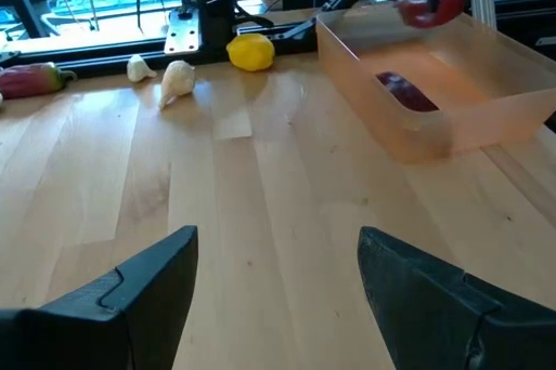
- Moving the dark red chili pepper at [38, 78] which way, right or left, would make it more off-centre in the picture?
- left
- Sweeping your eyes across the image from right to left, which do you reach first, the lemon or the dark red chili pepper at [38, 78]?
- the lemon
